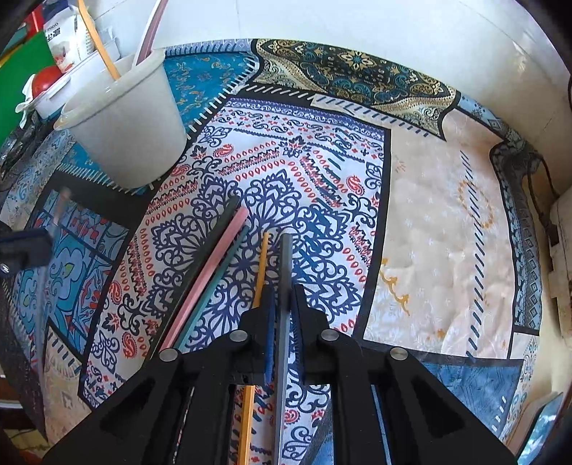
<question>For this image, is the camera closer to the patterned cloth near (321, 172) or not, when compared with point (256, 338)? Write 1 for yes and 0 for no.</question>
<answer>0</answer>
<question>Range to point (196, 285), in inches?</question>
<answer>I'd estimate 4.9 in.</answer>
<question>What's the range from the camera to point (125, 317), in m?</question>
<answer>Maybe 0.116 m.</answer>
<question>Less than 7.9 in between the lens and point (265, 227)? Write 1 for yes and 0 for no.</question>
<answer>1</answer>
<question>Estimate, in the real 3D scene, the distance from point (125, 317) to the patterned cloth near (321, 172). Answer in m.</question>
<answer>Roughly 0.180 m.</answer>
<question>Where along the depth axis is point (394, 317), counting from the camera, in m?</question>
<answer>0.122 m.</answer>
